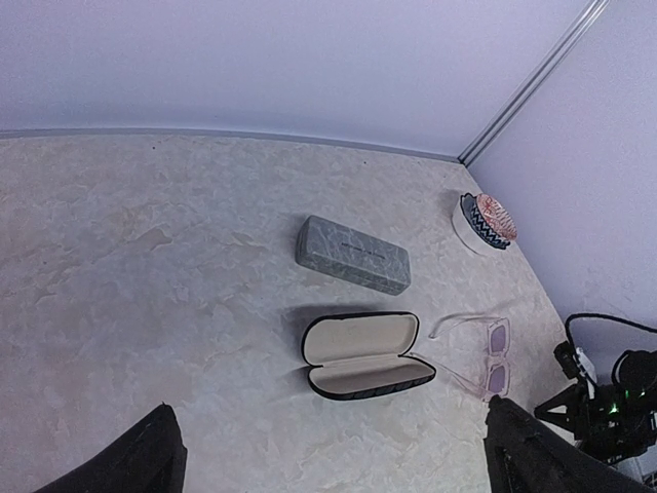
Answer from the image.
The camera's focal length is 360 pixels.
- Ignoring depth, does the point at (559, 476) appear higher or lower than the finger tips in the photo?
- lower
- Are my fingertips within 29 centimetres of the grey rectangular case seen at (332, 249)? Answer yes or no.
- no
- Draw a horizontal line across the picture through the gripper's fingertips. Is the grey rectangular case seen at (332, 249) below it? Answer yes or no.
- no
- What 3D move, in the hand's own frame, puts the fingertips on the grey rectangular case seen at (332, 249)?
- 0.4 centimetres right, 11.9 centimetres down, 35.2 centimetres forward
